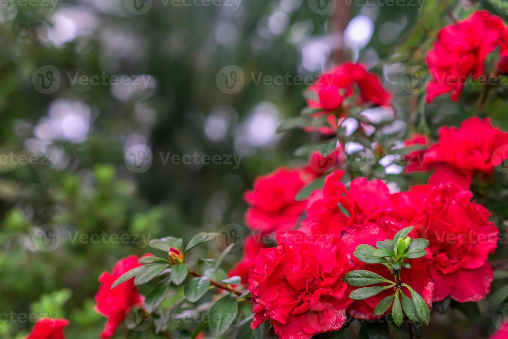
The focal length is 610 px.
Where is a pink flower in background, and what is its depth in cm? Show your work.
Location: (462, 53)
Edge pixels: (426, 101), (491, 16)
Size in the image = √((491 - 426)² + (101 - 16)²) = 107 px
True size ≈ 7.6 cm
Distance = focal length × true size / size in the image = 610 × 7.6 / 107 = 43.3 cm
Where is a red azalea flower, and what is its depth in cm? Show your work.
Location: (460, 243)
Edge pixels: (450, 182), (468, 300)
Size in the image = √((468 - 450)² + (300 - 182)²) = 119 px
True size ≈ 7.2 cm
Distance = focal length × true size / size in the image = 610 × 7.2 / 119 = 36.9 cm
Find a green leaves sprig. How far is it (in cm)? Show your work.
Location: (395, 265)
Edge pixels: (383, 241), (401, 323)
Size in the image = √((401 - 383)² + (323 - 241)²) = 84 px
True size ≈ 4.6 cm
Distance = focal length × true size / size in the image = 610 × 4.6 / 84 = 33.4 cm
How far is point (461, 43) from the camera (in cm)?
42.9
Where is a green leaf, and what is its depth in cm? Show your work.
Location: (363, 278)
Edge pixels: (342, 278), (393, 281)
Size in the image = √((393 - 342)² + (281 - 278)²) = 51 px
True size ≈ 2.8 cm
Distance = focal length × true size / size in the image = 610 × 2.8 / 51 = 33.5 cm
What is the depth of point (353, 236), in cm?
35.8
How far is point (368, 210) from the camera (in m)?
0.362
